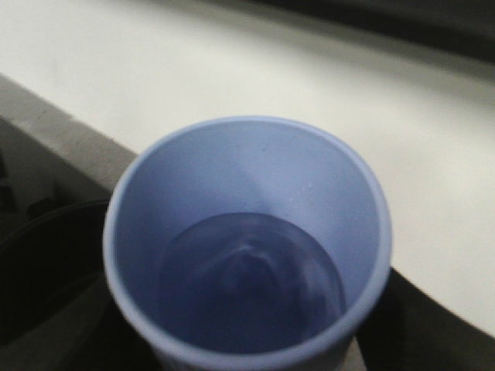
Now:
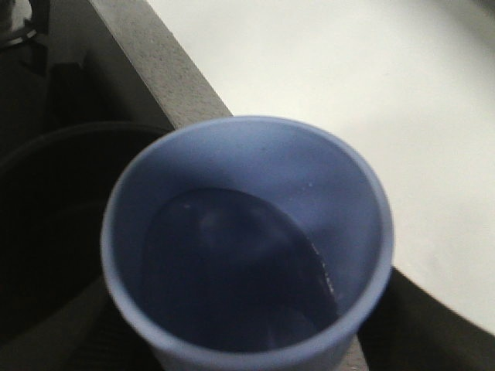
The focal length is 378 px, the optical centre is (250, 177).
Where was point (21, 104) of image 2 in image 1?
[1, 239]
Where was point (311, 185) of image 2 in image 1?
moved
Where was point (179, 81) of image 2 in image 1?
hidden
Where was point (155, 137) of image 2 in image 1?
[98, 209]
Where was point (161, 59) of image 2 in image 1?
[109, 161]
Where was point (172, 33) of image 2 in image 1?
[112, 138]
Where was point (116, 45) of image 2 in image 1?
[68, 165]
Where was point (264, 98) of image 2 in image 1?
hidden
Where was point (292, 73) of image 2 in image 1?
hidden
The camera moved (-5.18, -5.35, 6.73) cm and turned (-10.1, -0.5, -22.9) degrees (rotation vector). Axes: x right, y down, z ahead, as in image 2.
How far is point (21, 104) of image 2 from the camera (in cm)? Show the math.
In image 1: (1, 239)
Lens distortion: small
With the camera's turn undone = (1, 239) rotated by (10.1, 0.5, 22.9) degrees = (12, 72)
Parallax in y = 72 - 104 = -32 px
Pixels from centre = 72 - 177 = -105 px
Depth = (focal length · move down - pixels from centre · move ahead) / parallax = (378 · (-5.35) - (-105) · 6.73) / (-32) = (-2022.3 - (-706.65)) / (-32) = -1315.65 / (-32) = 41.1 cm
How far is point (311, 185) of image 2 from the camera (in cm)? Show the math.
In image 1: it moved, so can't triangulate
Estimated depth ≈ 13.1 cm
